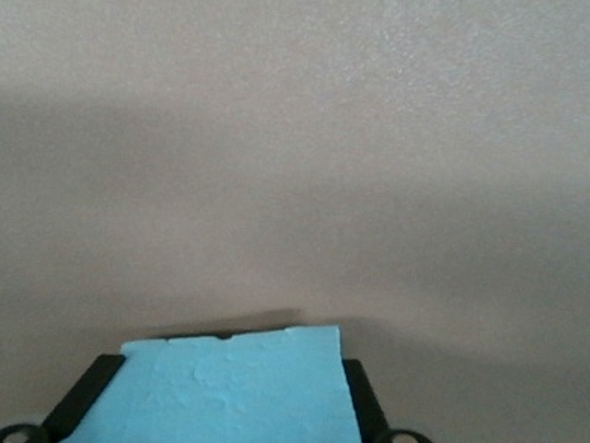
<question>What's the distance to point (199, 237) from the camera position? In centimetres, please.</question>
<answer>Roughly 16.7 centimetres.</answer>
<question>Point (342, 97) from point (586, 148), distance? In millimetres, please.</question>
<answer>I'd say 76 millimetres.</answer>
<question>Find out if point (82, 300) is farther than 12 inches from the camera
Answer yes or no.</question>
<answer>no</answer>
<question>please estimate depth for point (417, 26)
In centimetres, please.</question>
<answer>Roughly 16.2 centimetres.</answer>
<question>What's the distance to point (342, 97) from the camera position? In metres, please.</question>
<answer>Roughly 0.164 metres from the viewpoint.</answer>
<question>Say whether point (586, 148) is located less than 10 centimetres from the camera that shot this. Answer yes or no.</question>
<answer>no</answer>
